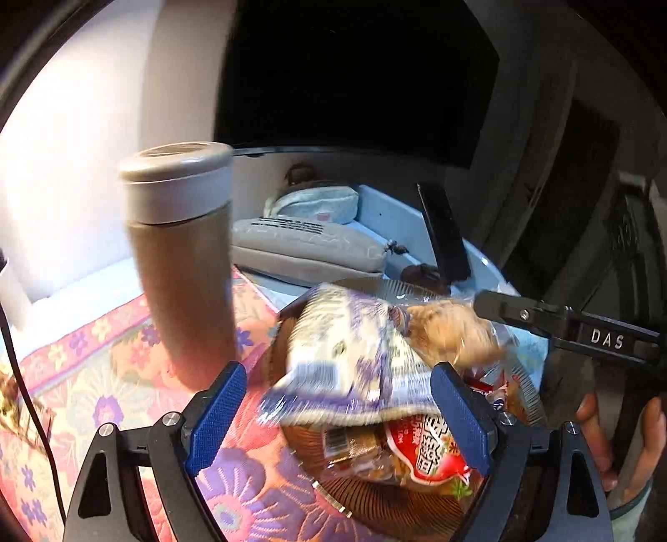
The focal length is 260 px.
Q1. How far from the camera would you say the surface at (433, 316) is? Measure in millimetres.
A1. ~197 millimeters

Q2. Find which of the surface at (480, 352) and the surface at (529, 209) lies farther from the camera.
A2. The surface at (529, 209)

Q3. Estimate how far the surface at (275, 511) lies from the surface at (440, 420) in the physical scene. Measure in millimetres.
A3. ~142 millimeters

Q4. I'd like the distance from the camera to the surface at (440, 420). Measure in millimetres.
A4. ~137 millimeters

